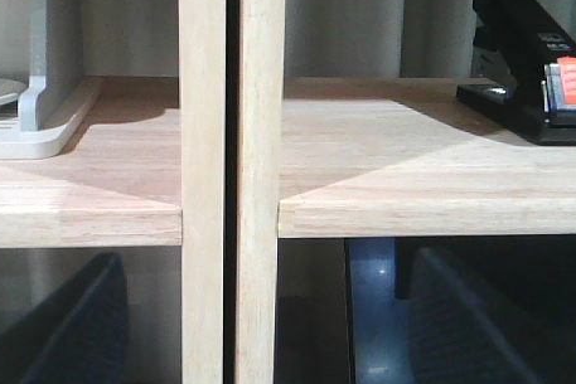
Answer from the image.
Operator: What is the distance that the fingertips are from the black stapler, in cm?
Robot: The Euclidean distance from the gripper fingertips to the black stapler is 29.6 centimeters.
